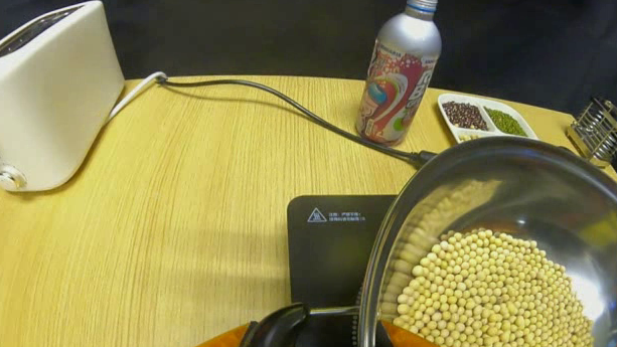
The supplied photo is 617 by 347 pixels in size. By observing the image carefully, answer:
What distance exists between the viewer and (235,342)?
0.118 meters

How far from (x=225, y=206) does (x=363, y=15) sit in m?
0.407

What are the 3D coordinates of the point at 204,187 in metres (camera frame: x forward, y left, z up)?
(0.290, 0.097, -0.014)

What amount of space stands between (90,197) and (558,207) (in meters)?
0.422

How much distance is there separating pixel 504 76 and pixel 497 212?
0.480 metres

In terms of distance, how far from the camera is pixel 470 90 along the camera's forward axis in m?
0.571

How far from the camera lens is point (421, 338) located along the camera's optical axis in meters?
0.114

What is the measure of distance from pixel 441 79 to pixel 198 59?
440 millimetres

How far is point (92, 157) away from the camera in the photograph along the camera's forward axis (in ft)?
1.005

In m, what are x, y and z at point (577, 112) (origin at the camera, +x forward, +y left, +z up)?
(0.536, -0.610, 0.175)

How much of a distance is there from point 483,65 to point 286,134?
1.453 ft

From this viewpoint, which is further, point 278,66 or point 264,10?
point 278,66

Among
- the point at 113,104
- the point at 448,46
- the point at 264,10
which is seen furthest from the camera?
the point at 448,46

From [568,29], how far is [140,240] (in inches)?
30.49

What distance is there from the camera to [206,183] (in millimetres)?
294

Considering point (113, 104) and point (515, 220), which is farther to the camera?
point (113, 104)

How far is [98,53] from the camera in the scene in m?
0.296

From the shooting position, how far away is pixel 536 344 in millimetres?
146

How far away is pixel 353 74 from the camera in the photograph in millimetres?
545

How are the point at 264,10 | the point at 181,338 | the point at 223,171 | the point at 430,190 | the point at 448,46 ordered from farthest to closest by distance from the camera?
1. the point at 448,46
2. the point at 264,10
3. the point at 223,171
4. the point at 181,338
5. the point at 430,190

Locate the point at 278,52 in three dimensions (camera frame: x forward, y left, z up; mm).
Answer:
(500, 51, 228)

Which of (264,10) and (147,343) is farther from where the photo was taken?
(264,10)

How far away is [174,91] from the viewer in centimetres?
40.2
